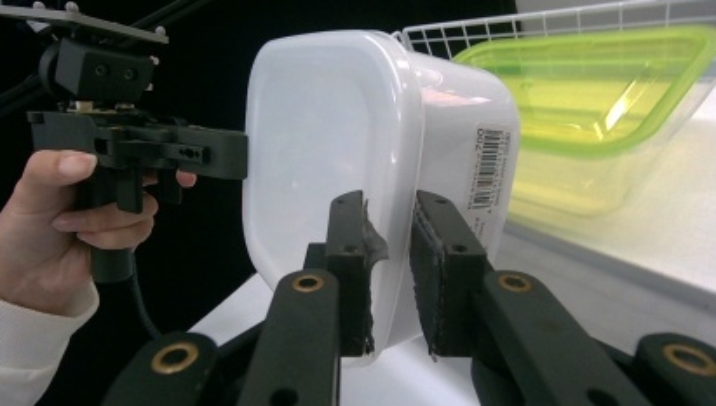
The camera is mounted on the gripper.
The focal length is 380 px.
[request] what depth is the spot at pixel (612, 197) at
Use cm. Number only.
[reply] 18.6
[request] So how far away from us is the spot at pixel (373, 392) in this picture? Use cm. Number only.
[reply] 38.0
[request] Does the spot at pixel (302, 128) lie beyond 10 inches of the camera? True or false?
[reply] false
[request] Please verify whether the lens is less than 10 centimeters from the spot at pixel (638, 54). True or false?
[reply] false
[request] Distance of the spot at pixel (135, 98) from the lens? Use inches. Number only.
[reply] 9.5
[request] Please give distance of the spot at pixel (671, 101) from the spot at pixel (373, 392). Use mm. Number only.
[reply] 342
